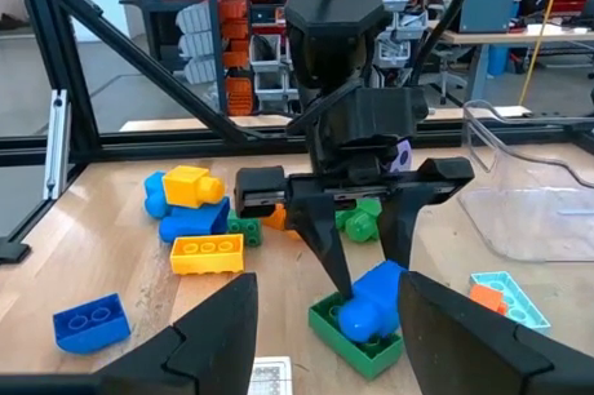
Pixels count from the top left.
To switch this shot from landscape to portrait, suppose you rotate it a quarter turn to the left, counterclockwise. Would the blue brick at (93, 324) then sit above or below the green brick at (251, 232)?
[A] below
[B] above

A

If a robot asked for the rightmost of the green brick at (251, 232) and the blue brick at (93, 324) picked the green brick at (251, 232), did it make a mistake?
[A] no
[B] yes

A

